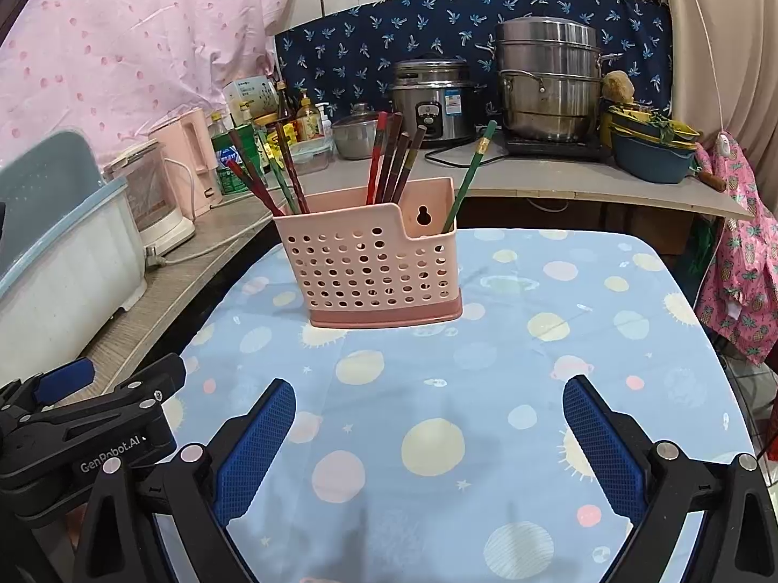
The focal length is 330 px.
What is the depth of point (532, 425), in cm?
25.4
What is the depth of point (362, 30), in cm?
88.0
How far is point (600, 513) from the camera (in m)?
0.180
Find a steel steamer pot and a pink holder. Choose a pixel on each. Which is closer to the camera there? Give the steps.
Steel steamer pot: at (549, 60), depth: about 59.0 cm
Pink holder: at (369, 266), depth: about 33.1 cm
Depths: 33.1 < 59.0
Closer to the camera: pink holder
